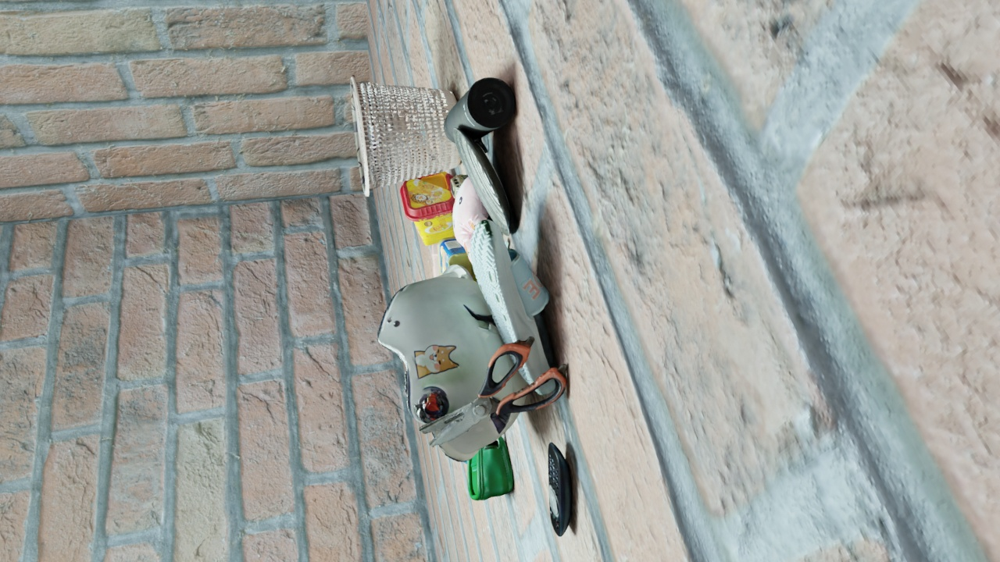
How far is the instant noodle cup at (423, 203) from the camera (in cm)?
148.8
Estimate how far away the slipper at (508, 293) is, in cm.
93.8
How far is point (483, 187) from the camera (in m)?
1.055
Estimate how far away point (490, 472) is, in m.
1.302
